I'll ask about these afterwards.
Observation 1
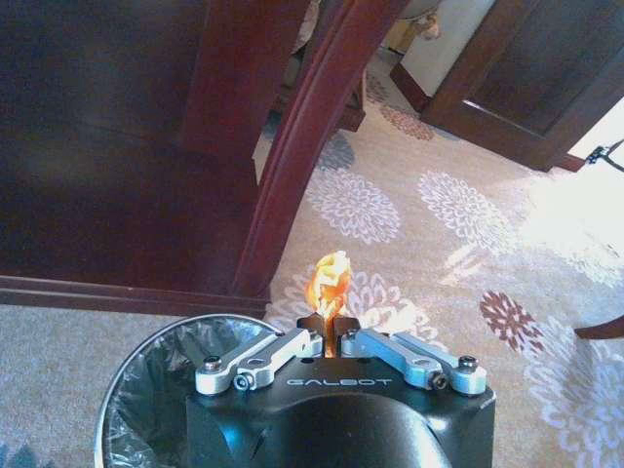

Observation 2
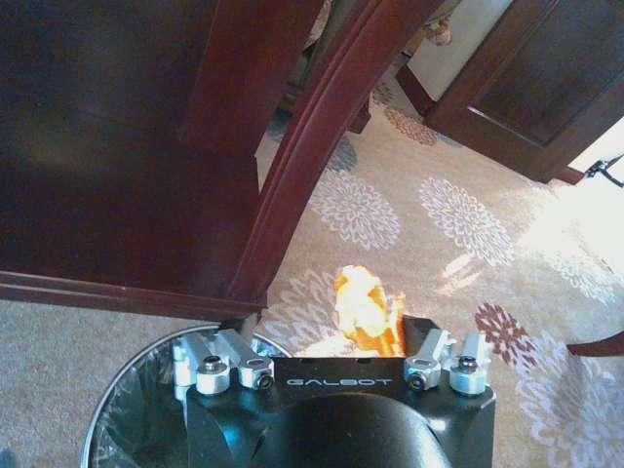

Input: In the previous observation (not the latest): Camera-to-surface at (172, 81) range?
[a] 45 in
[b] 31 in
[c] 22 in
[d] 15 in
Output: [b] 31 in
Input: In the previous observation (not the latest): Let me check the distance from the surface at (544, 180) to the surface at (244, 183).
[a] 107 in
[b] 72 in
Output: [b] 72 in
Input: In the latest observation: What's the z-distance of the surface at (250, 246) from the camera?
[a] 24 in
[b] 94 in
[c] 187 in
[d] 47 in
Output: [a] 24 in
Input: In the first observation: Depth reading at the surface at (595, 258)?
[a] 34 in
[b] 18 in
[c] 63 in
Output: [c] 63 in
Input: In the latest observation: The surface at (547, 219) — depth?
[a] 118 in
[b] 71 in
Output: [b] 71 in
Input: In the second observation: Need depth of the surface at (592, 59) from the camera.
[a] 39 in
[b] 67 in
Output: [b] 67 in
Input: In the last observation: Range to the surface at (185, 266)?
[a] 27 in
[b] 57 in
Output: [a] 27 in
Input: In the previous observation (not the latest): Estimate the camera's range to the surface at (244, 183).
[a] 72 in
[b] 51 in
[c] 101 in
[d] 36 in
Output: [d] 36 in
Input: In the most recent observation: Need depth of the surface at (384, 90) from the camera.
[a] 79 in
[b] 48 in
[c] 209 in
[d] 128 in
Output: [a] 79 in
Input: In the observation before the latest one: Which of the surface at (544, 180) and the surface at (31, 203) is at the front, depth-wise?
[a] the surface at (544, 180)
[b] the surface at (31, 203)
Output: [b] the surface at (31, 203)
